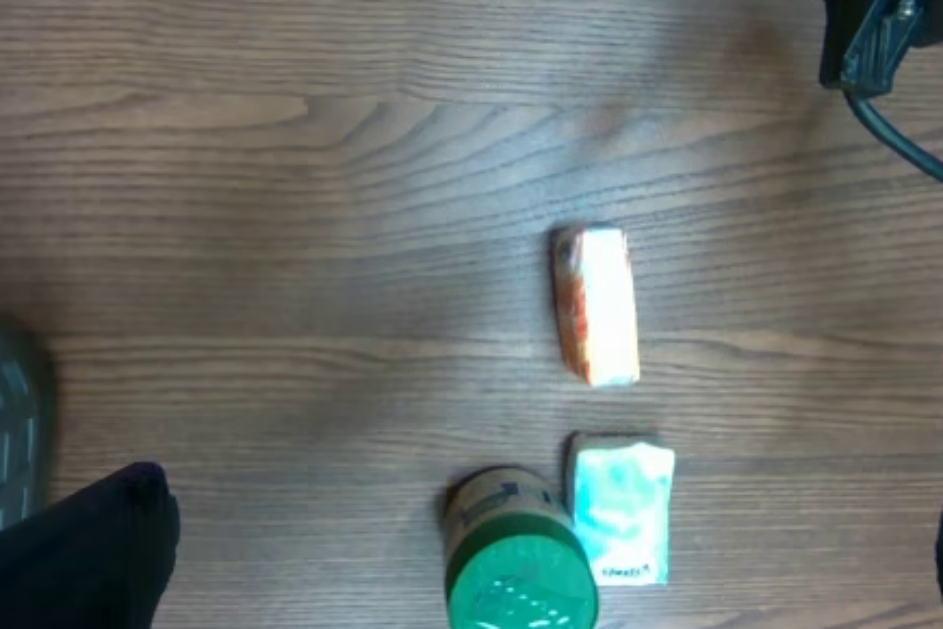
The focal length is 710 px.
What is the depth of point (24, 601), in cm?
6.8
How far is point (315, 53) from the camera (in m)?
0.359
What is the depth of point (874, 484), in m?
0.409
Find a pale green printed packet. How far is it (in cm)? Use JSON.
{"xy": [618, 463], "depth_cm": 35.9}
